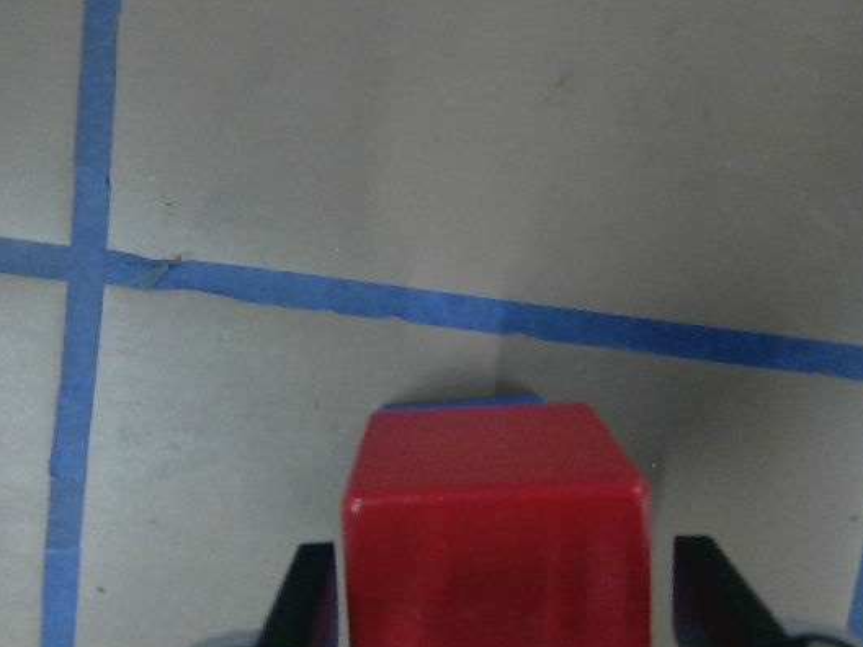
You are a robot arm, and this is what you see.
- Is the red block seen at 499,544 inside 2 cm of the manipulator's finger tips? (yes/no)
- no
